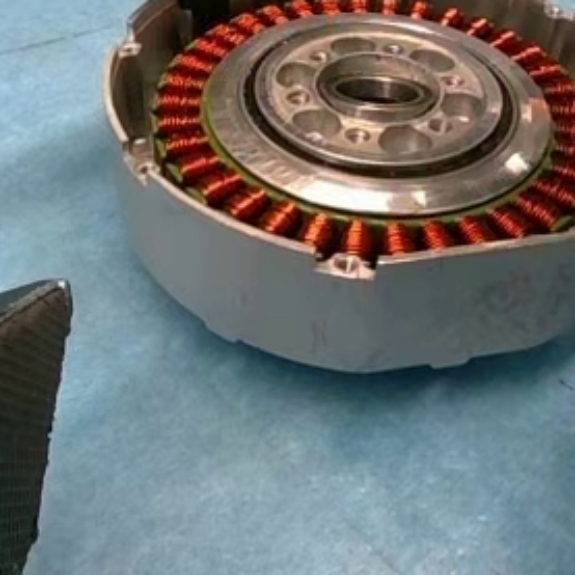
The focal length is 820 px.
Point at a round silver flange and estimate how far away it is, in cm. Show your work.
Position in the image: (356, 113)
Endpoints: (206, 115), (546, 115)
Size in pixels = 546 - 206 = 340 px
Real size: about 5.8 cm
Distance from the camera = focal length * real size / size in pixels = 820 * 5.8 / 340 = 14.0 cm
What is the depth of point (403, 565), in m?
0.109
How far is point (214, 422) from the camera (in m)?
0.124
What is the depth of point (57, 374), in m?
0.103
